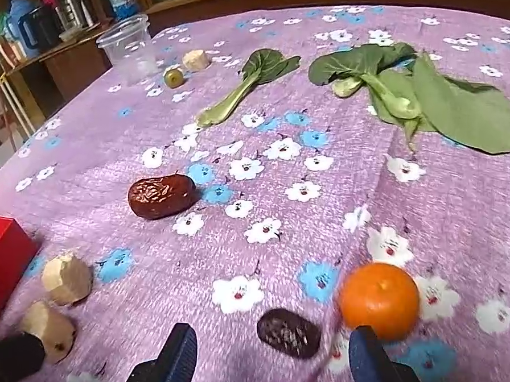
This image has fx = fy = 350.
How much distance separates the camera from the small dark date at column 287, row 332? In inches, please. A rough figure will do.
5 inches
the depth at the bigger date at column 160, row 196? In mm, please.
210 millimetres
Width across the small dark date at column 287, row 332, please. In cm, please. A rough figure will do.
2 centimetres
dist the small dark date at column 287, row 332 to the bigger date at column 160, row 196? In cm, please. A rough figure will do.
12 centimetres
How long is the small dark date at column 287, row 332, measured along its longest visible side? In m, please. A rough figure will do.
0.03 metres
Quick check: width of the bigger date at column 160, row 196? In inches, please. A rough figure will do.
1 inch
